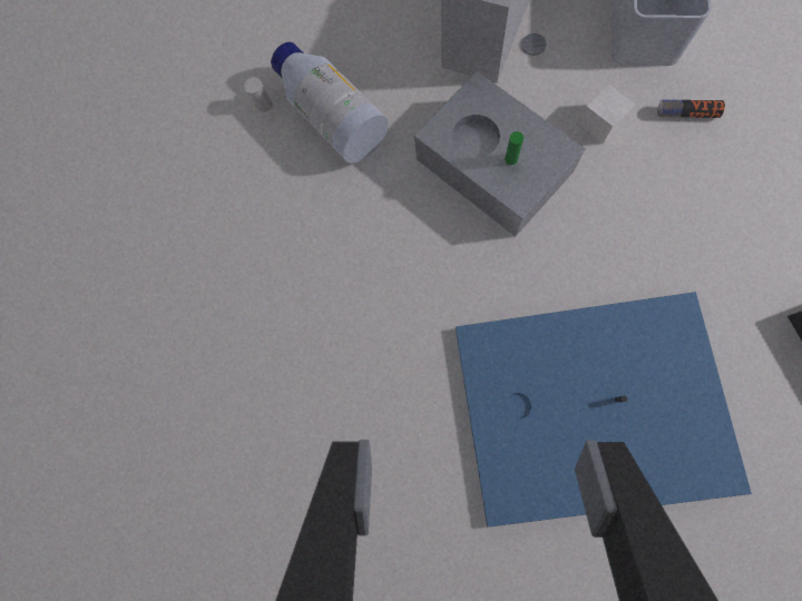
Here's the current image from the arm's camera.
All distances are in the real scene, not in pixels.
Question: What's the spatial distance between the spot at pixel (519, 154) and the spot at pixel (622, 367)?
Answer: 19 cm.

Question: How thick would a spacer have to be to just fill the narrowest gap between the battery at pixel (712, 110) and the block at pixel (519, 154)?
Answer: 9 cm.

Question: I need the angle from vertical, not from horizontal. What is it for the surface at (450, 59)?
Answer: 0 deg.

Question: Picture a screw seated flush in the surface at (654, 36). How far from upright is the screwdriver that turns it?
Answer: 90 deg.

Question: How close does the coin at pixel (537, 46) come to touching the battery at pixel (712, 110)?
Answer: 11 cm.

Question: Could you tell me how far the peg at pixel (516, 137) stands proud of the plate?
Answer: 3 cm.

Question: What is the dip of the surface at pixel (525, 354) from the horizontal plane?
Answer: 0 deg.

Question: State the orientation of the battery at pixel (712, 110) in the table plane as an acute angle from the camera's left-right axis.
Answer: 4 deg.

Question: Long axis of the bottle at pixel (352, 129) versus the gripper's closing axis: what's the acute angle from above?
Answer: 49 deg.

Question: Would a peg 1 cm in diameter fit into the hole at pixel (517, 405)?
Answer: Yes.

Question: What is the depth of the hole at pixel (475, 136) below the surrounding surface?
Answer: 1 cm.

